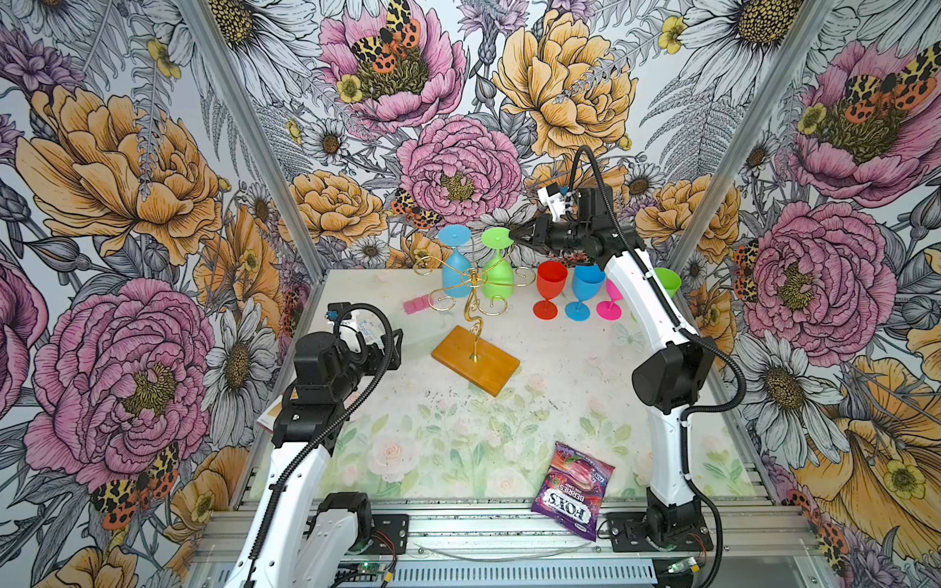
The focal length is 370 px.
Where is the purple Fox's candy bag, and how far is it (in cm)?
(570, 493), 78.6 cm
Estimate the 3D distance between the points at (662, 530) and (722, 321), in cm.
63.2
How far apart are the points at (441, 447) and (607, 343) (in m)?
0.539
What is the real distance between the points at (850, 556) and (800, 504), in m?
0.114
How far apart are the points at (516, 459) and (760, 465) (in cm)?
59.5
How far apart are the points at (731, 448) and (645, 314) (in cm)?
55.1
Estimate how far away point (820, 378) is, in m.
0.748
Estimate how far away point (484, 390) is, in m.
0.961
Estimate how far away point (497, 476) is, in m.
0.831
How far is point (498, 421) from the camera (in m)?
0.915
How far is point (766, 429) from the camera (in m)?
0.890
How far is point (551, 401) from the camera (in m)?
0.952
